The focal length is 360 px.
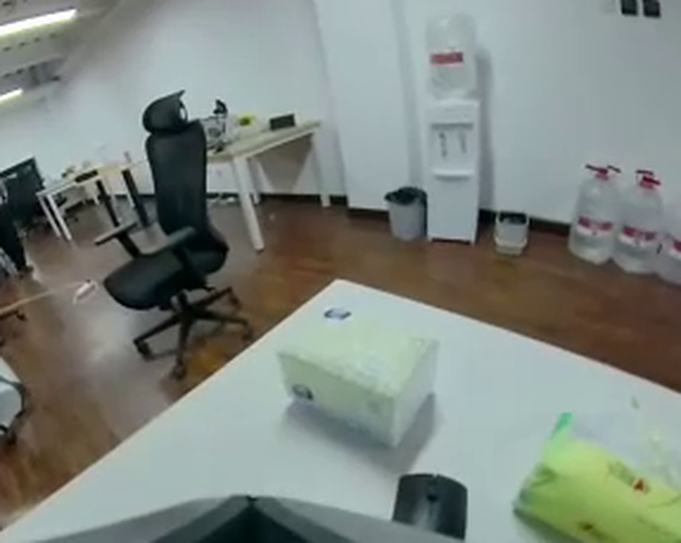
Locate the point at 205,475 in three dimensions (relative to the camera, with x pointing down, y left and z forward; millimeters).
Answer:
(206, 131, 306)

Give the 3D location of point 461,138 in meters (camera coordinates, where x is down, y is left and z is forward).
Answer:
(-0.773, -0.715, 2.096)

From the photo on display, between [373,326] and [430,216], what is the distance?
7.087ft

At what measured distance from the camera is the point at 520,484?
27.9 centimetres

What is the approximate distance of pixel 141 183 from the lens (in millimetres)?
4669

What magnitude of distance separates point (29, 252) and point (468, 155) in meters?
5.764

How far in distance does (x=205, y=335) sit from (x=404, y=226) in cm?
148.9

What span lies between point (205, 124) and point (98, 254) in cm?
195.7

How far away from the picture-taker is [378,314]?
1.714ft

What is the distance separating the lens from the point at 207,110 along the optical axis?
3446 mm

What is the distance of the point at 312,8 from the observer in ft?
8.080

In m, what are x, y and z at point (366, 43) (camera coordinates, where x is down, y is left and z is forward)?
(-1.481, -0.218, 2.232)

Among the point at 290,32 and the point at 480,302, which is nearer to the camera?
the point at 480,302

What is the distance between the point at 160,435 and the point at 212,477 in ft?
0.328

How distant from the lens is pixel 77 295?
8.481 feet

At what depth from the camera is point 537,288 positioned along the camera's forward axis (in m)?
1.872

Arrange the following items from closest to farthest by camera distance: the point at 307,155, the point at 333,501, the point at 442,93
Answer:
1. the point at 333,501
2. the point at 442,93
3. the point at 307,155

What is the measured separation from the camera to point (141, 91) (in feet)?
12.291

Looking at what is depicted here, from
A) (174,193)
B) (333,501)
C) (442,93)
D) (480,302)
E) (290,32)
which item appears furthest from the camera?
(290,32)

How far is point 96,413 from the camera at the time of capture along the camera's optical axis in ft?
4.553

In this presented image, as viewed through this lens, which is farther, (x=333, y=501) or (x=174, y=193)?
(x=174, y=193)

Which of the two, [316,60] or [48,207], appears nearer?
[316,60]

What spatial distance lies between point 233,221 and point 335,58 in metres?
1.786
